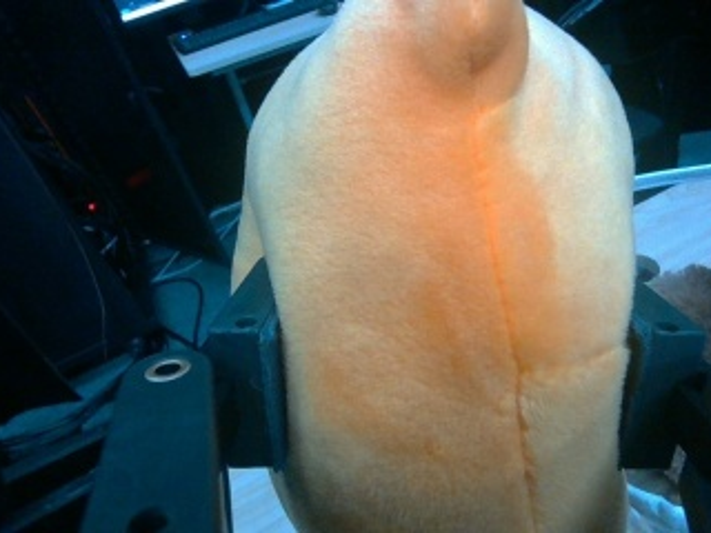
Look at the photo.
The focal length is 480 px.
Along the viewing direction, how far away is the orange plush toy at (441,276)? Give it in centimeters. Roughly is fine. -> Approximately 7 cm.
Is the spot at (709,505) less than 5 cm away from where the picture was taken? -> No.
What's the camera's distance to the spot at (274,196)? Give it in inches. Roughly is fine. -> Approximately 3 in.
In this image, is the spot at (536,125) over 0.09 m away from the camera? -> No.
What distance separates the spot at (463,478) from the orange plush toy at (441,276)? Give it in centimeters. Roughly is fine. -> Approximately 3 cm.
